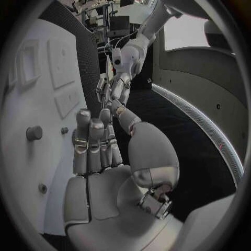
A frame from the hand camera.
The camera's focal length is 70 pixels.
estimated 3D distance, the point at x=171, y=110 to the point at x=69, y=168 (metres): 1.9
farther from camera (the point at x=137, y=101 vs the point at x=171, y=110): point at x=137, y=101
closer to viewer the point at x=152, y=77 vs the point at x=86, y=87: point at x=86, y=87
dist the point at x=137, y=101 to the point at x=179, y=95 (metres): 1.2
depth of the point at x=179, y=95 (metres): 1.3
